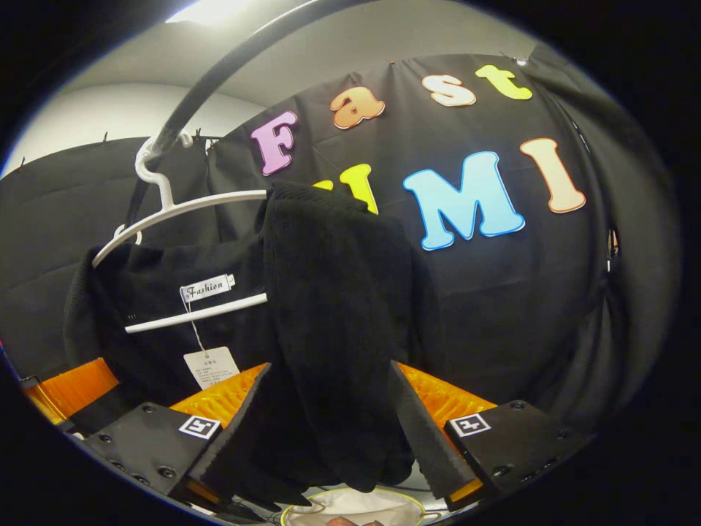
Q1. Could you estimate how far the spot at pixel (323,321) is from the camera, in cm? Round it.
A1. 17 cm

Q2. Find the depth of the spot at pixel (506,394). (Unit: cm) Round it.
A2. 63 cm

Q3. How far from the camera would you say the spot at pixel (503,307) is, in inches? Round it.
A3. 25 in

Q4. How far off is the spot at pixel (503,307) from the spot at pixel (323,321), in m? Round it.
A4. 0.70 m

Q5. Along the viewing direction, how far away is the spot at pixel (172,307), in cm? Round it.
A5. 17 cm

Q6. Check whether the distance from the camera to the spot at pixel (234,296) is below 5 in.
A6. no

